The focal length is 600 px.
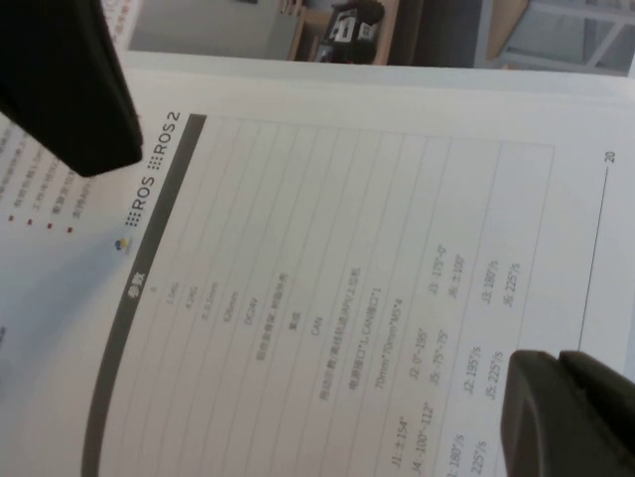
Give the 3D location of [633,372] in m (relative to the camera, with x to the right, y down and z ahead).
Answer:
(0.078, 0.031, 0.147)

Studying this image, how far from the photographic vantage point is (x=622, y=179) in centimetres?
16.5

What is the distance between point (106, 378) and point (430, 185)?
12.0 centimetres

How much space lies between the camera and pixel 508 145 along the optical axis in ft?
0.585

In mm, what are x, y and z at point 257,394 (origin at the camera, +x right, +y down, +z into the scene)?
(-16, 43, 175)

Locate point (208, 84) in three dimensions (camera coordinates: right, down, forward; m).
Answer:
(-0.039, -0.061, 0.227)

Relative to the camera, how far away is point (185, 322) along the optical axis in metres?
0.191

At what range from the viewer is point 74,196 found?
0.226m

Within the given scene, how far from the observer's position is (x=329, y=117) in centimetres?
20.2

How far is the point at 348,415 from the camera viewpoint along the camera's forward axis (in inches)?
6.48

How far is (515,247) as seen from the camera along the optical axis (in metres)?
0.166

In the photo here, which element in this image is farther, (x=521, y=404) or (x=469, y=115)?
(x=469, y=115)

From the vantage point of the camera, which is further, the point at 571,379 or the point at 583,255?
the point at 583,255

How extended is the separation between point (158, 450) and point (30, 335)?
0.068 m

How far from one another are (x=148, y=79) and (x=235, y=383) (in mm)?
130

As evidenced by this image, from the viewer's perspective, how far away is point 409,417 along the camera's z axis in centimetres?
15.9

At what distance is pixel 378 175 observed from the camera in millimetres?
187

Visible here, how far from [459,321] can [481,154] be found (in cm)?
5.2

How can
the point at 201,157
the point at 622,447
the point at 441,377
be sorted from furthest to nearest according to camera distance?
the point at 201,157
the point at 441,377
the point at 622,447

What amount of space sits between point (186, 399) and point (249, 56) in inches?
5.19

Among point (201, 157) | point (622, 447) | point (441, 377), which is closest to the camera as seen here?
point (622, 447)

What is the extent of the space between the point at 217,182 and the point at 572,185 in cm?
11.2

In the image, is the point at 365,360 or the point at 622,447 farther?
the point at 365,360
